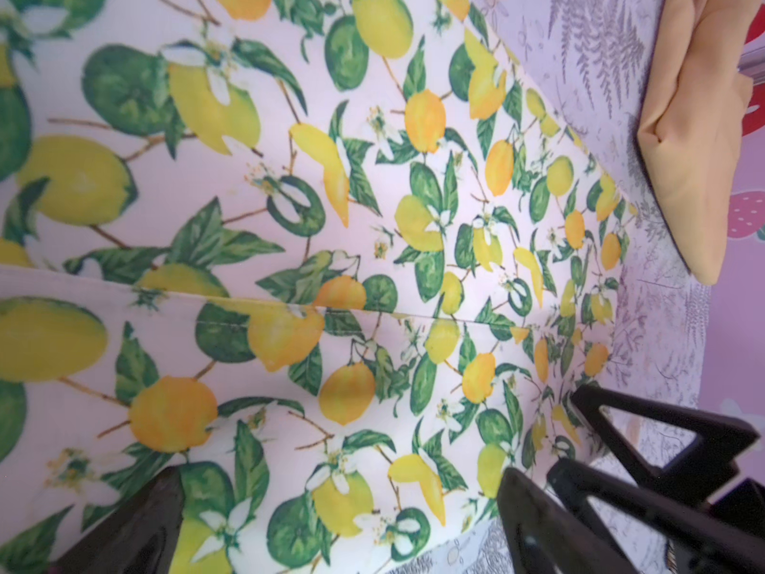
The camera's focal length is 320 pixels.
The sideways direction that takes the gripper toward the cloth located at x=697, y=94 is right.
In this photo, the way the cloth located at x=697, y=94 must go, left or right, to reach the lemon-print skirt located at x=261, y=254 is left.
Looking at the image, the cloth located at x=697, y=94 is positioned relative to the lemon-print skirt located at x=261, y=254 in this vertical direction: up.
